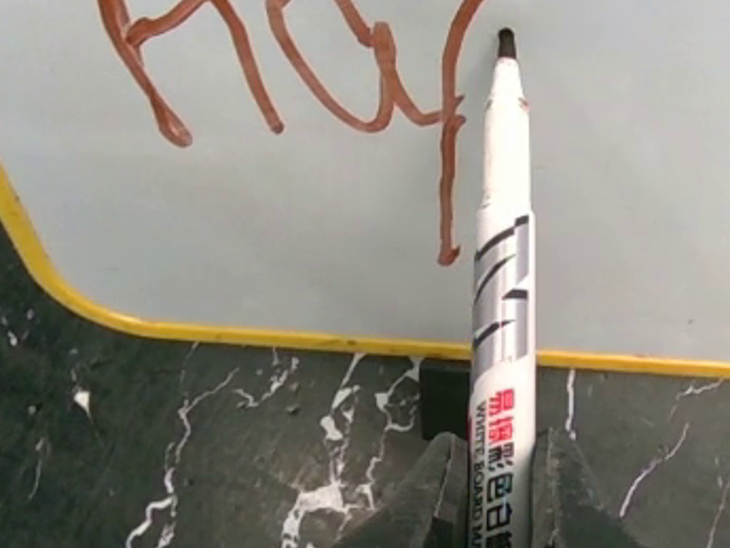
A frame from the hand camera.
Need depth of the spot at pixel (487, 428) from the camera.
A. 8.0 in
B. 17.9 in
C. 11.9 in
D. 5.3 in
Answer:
D. 5.3 in
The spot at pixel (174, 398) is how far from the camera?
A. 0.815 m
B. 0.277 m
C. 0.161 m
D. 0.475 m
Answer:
B. 0.277 m
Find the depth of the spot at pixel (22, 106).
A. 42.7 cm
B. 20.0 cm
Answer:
B. 20.0 cm
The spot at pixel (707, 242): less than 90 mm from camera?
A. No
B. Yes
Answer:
A. No
